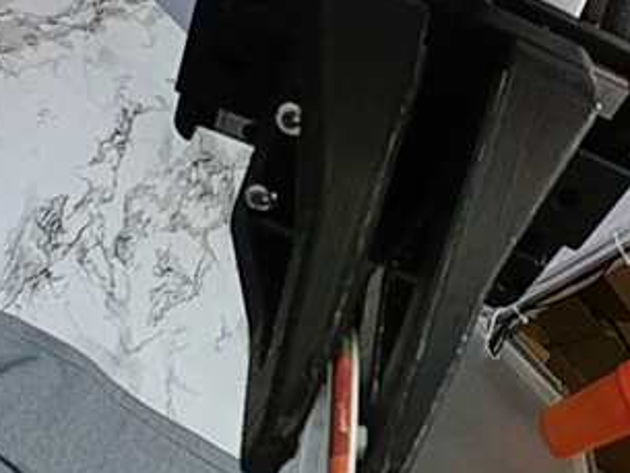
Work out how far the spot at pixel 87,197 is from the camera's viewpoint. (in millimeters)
Somewhere near 454 mm.
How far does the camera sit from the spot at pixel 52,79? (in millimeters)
480 mm, roughly.
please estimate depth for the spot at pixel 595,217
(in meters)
Maybe 0.154 m.
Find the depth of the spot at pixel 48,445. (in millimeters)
326 mm.
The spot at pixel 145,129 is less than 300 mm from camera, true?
no
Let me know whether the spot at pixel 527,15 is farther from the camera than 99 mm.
yes
